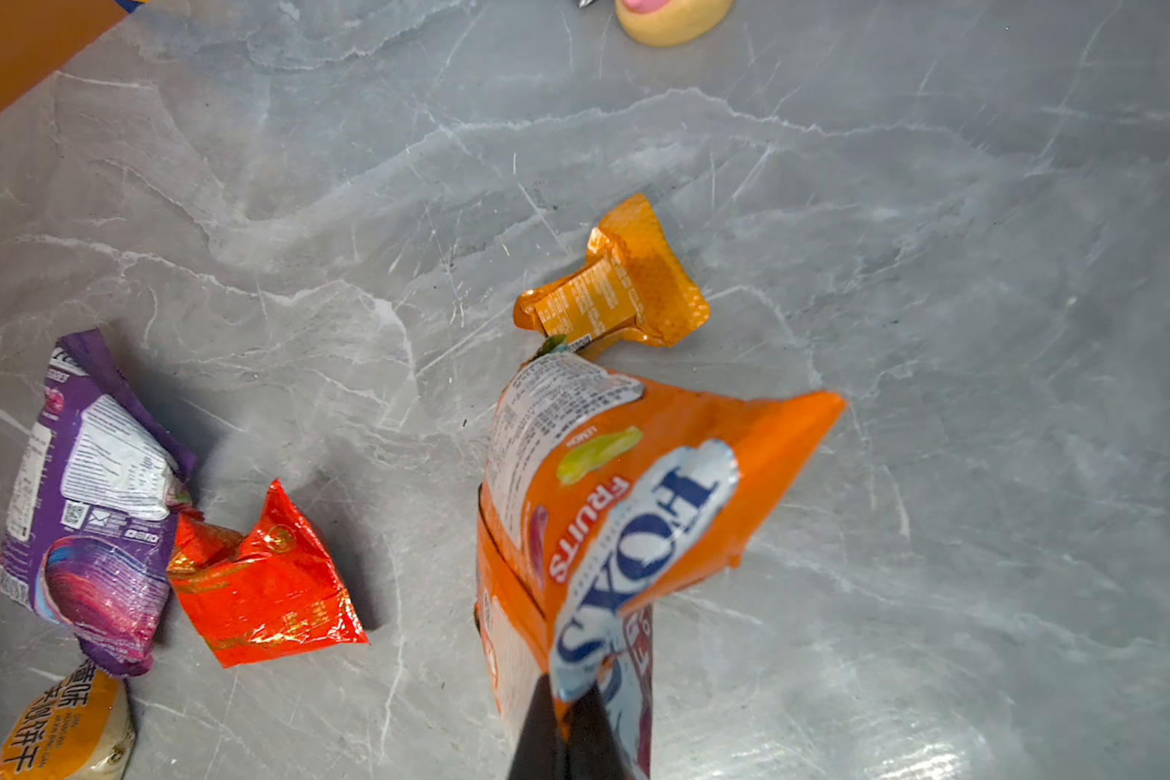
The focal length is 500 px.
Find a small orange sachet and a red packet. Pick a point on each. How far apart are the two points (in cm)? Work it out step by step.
Small orange sachet: at (614, 292), depth ≈ 23.0 cm
Red packet: at (264, 584), depth ≈ 23.1 cm
Offset in the image plane ≈ 20.5 cm
Depth offset = 23.1 - 23.0 = 0.1 cm
Straight-line distance = sqrt(offset in the image plane^2 + depth offset^2) = sqrt(20.5^2 + 0.1^2) = 20.5 cm
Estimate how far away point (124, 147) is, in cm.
36.7
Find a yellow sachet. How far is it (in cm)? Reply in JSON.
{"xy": [55, 752], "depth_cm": 24.1}
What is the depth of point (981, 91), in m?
0.220
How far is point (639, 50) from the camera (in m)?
0.268
